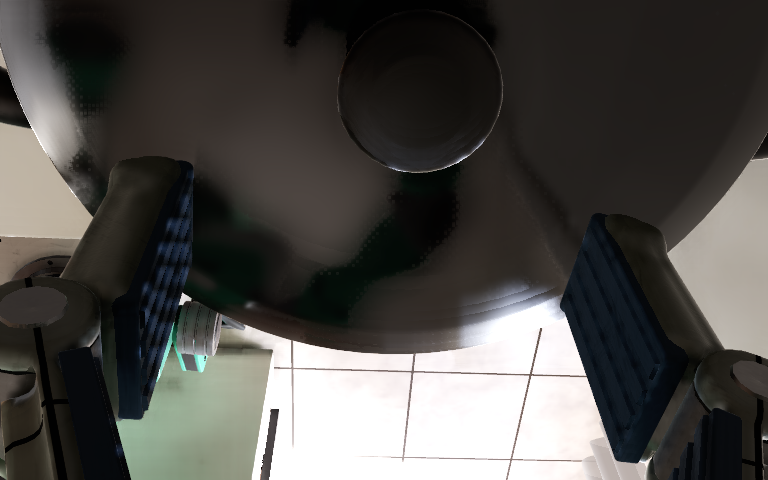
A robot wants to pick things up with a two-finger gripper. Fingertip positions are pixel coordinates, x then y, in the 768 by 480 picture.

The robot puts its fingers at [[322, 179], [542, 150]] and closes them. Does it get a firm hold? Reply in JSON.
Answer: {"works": false, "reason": "slips"}

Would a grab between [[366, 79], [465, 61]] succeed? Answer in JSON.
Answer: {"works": false, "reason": "too_narrow"}

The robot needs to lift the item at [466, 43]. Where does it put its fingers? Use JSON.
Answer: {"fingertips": [[298, 91], [536, 47]]}

